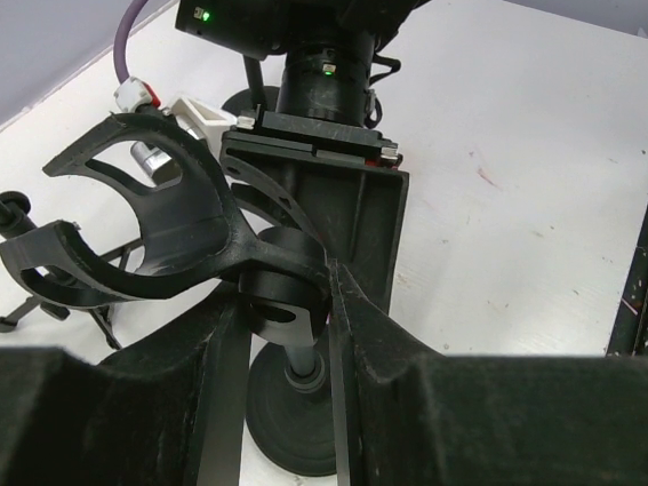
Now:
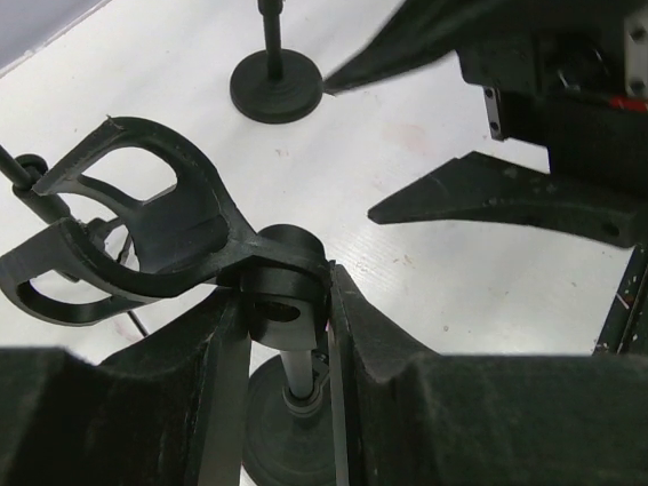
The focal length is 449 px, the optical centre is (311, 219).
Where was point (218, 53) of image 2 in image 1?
[206, 95]
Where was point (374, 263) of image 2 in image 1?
hidden
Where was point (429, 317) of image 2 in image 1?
[427, 336]
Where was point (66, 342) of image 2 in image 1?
hidden
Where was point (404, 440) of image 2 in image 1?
on the gripper
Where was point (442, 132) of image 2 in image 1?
[428, 152]
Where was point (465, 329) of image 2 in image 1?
[466, 346]
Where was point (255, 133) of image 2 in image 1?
hidden
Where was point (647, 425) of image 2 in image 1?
on the gripper
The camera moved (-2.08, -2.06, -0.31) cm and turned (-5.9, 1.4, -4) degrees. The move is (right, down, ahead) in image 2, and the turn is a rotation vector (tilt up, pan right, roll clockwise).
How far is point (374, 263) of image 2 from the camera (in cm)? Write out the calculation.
Same point in image 1: hidden, so can't triangulate
Depth: about 43.1 cm
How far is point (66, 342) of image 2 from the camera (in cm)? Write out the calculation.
Same point in image 1: hidden, so can't triangulate
Depth: about 39.1 cm
